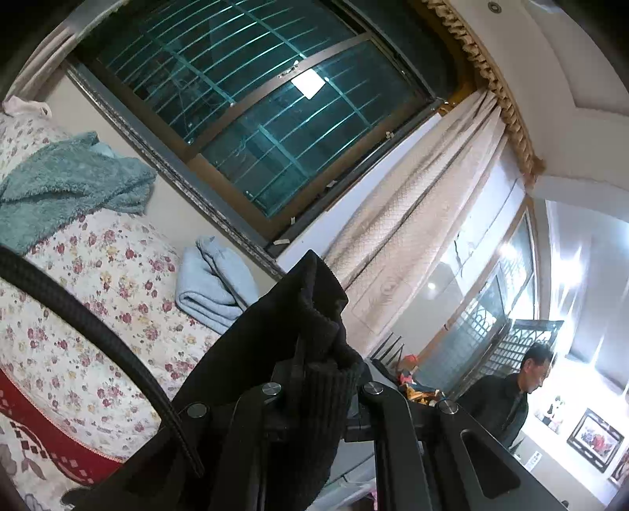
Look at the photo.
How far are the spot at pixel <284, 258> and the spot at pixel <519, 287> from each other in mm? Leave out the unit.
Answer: 2315
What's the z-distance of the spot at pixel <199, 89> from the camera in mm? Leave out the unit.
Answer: 735
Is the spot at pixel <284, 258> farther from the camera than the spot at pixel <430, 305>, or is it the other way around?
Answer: spot at pixel <430, 305>
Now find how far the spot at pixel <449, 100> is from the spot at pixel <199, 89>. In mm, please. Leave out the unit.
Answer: 1304
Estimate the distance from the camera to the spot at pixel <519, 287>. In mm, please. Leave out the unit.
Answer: 1789
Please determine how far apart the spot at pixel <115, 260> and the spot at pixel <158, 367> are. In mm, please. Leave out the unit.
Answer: 280
